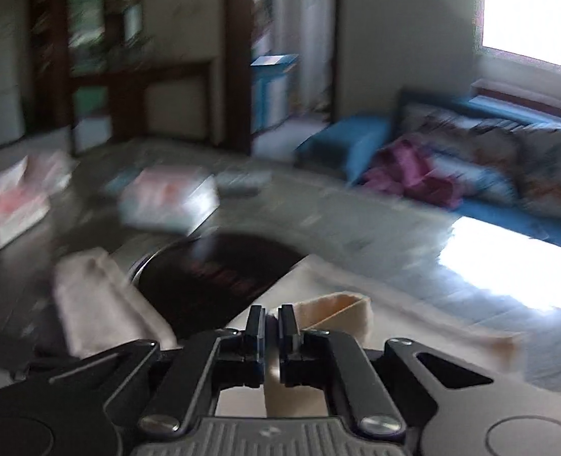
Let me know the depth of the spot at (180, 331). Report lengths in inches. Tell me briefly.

The spot at (180, 331) sits 14.1 inches from the camera.

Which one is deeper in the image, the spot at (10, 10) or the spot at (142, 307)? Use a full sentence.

Of the spot at (142, 307) and the spot at (10, 10), the more distant from the viewpoint is the spot at (10, 10).

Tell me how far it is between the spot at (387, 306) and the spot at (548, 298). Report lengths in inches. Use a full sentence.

The distance separating the spot at (387, 306) and the spot at (548, 298) is roughly 9.4 inches.

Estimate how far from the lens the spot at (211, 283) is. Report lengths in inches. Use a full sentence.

The estimated depth of the spot at (211, 283) from the camera is 17.0 inches.

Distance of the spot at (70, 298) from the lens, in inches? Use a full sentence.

Along the camera's viewing axis, the spot at (70, 298) is 14.8 inches out.

